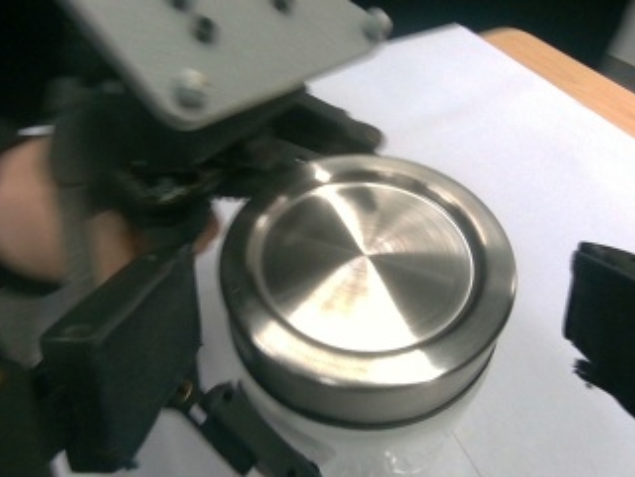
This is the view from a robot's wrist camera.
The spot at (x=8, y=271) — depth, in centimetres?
18.1
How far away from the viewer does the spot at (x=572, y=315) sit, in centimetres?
8.9
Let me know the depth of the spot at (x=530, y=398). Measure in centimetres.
23.4
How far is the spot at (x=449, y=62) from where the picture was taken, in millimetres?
471
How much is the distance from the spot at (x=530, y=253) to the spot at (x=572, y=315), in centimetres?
23.2
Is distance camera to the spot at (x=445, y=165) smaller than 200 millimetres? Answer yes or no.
No
